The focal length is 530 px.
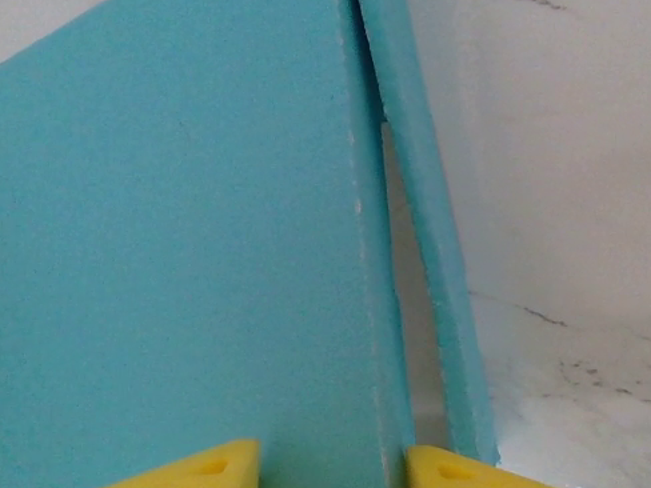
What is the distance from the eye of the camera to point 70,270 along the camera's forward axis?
15.4 cm

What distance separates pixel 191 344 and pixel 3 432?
93mm

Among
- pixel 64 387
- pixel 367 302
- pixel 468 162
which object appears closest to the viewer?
pixel 367 302

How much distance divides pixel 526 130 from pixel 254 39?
6.5cm

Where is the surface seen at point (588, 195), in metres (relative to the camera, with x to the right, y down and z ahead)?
(0.058, -0.011, 0.114)

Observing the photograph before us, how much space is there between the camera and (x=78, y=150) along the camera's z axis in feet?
0.503

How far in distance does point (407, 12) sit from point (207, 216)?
0.068 m

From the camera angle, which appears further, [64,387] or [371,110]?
[64,387]

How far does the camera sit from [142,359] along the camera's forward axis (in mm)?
136

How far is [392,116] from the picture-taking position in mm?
114

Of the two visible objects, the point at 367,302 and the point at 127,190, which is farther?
the point at 127,190

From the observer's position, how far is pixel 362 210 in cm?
10.5

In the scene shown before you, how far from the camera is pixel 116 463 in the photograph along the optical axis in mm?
138

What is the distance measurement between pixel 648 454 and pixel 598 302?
35 mm

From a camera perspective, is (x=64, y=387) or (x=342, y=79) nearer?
(x=342, y=79)

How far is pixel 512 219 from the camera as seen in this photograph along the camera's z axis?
122 millimetres

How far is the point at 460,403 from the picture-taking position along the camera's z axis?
11.5 cm

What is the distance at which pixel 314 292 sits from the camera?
110 mm

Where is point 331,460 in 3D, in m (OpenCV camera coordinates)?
(0.001, 0.042, 0.100)

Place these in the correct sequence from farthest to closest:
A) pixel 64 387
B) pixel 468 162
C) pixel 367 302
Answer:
pixel 64 387 > pixel 468 162 > pixel 367 302

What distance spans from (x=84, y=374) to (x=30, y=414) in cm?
3.2

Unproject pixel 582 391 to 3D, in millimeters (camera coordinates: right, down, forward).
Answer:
(59, 34, 117)

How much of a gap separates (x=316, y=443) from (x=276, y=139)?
0.064m
